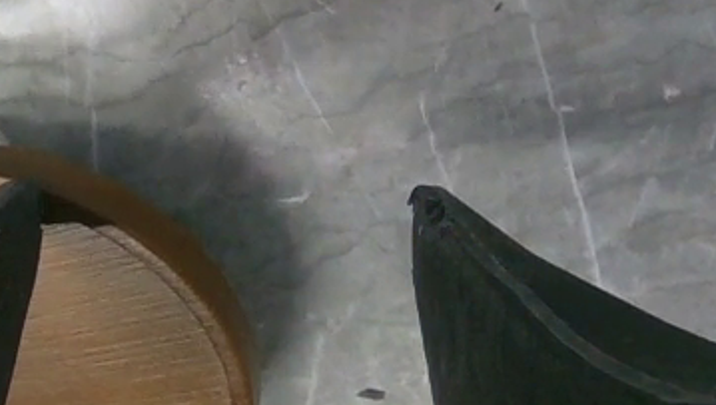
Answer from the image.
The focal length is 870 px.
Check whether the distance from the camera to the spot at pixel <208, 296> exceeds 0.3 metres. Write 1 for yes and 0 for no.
0

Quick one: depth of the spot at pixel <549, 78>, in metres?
0.159 metres

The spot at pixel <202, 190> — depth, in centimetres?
17.7 centimetres

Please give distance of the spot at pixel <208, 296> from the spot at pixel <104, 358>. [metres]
0.027 metres

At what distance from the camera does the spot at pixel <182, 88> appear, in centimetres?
16.4 centimetres

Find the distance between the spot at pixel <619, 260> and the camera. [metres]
0.180 metres

